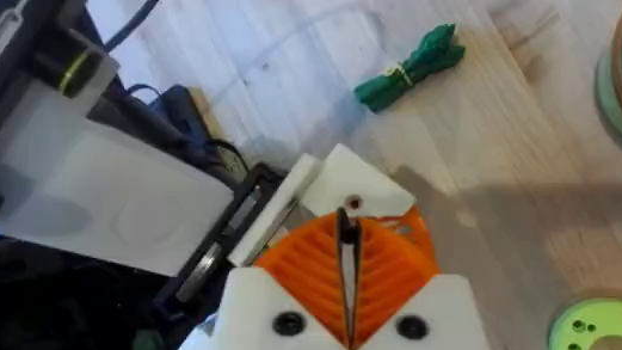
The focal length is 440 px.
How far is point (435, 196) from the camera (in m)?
0.39
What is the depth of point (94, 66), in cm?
15.8
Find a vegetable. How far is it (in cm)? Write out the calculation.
Location: (407, 69)
Edges: (361, 102), (455, 39)
Size in the image = √((455 − 361)² + (102 − 39)²) = 113 px
True size ≈ 9.6 cm
Depth = focal length × true size ÷ size in the image = 440 × 9.6 ÷ 113 = 37.4 cm
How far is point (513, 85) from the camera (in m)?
0.37
